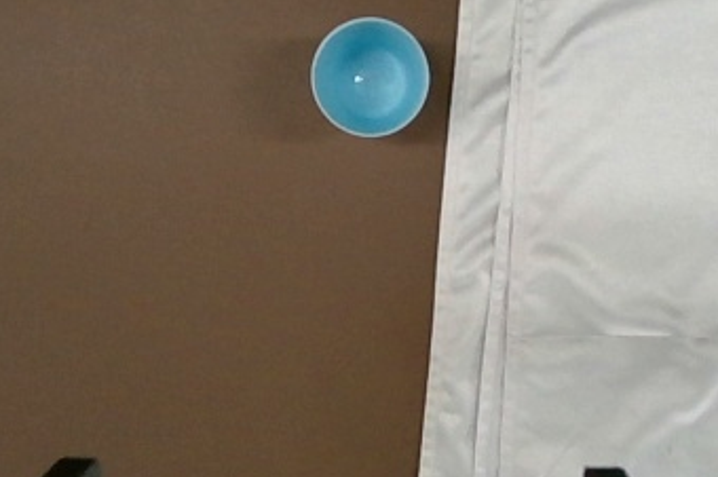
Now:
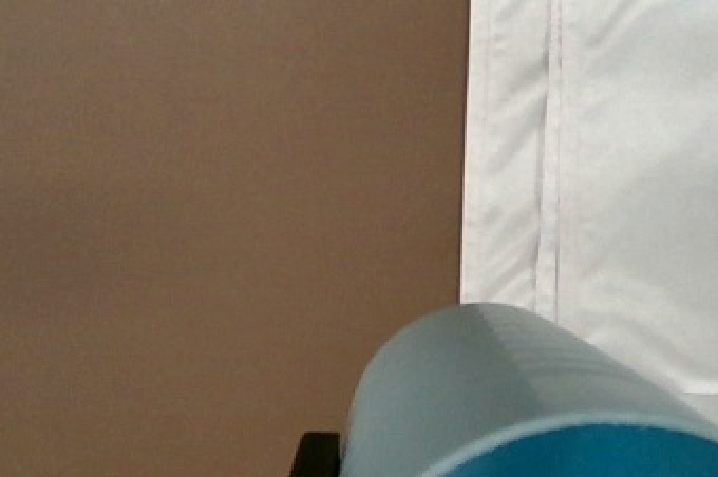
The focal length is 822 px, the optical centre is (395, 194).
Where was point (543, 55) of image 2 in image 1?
[507, 71]
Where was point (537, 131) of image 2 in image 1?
[500, 125]
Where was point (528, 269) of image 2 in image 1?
[490, 229]
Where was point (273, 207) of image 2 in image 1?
[302, 171]
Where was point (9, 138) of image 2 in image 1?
[106, 106]
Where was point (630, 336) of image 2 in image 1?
[563, 286]
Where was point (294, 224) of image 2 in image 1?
[317, 185]
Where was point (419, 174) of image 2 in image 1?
[412, 152]
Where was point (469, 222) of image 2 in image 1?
[448, 191]
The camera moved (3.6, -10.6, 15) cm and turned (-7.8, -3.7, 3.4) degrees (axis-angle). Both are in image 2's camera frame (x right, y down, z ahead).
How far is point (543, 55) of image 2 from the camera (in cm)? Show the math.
Same point in image 1: (507, 71)
Lens distortion: small
With the camera's turn undone = (507, 71) rotated by (7.8, 3.7, -3.4) degrees = (555, -57)
Disparity in y = -57 - 55 = -112 px
Pixels from centre = -57 - 194 = -251 px
Depth = (focal length * move down - pixels from centre * move ahead) / disparity = (822 * (-10.6) - (-251) * 15) / (-112) = (-8713.2 - (-3765)) / (-112) = -4948.2 / (-112) = 44.2 cm
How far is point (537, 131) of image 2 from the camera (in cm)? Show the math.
Same point in image 1: (500, 125)
Lens distortion: small
With the camera's turn undone = (500, 125) rotated by (7.8, 3.7, -3.4) degrees = (550, 1)
Disparity in y = 1 - 131 = -130 px
Pixels from centre = 1 - 194 = -193 px
Depth = (focal length * move down - pixels from centre * move ahead) / disparity = (822 * (-10.6) - (-193) * 15) / (-130) = (-8713.2 - (-2895)) / (-130) = -5818.2 / (-130) = 44.8 cm
